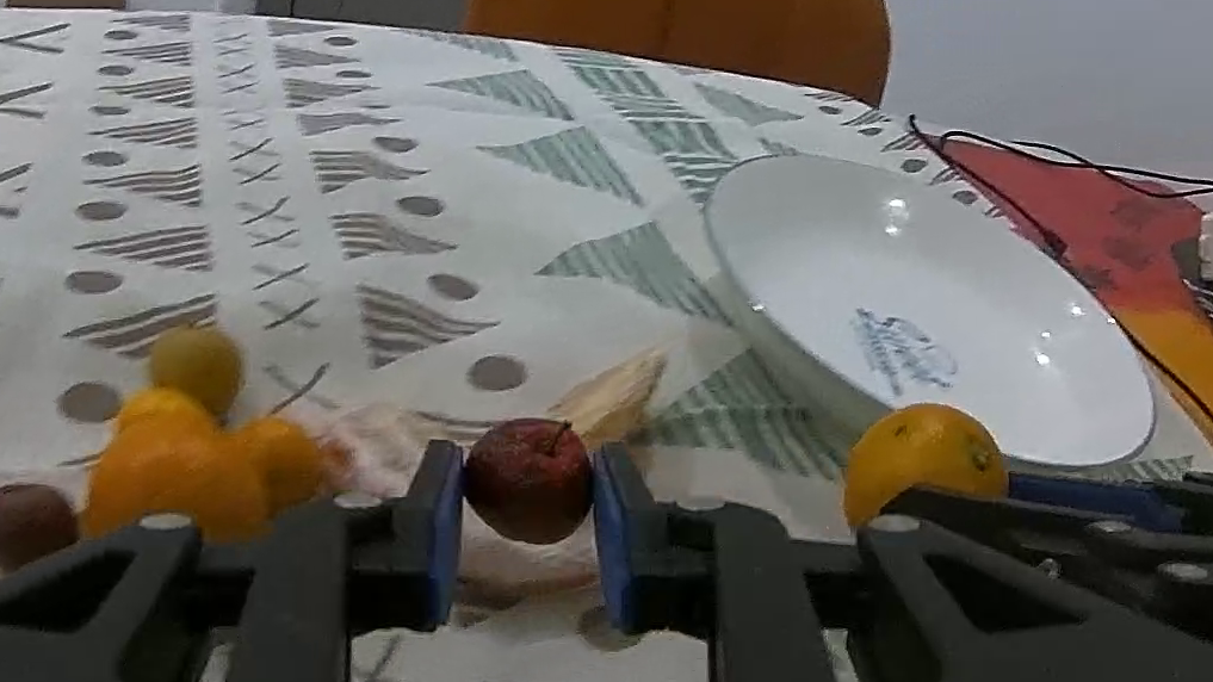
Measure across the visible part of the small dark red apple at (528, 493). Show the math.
Real size ≈ 2.1 cm
Edge pixels: (528, 419), (528, 544)
Size in the image = 544 - 419 = 125 px
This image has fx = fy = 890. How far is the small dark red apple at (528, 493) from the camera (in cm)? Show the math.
Distance = focal length · real size / size in the image = 890 · 2.1 / 125 = 15.0 cm
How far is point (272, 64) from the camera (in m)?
0.451
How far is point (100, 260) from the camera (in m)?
0.276
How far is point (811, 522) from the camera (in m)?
0.258
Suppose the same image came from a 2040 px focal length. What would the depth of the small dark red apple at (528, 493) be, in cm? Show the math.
Distance = focal length · real size / size in the image = 2040 · 2.1 / 125 = 34.3 cm
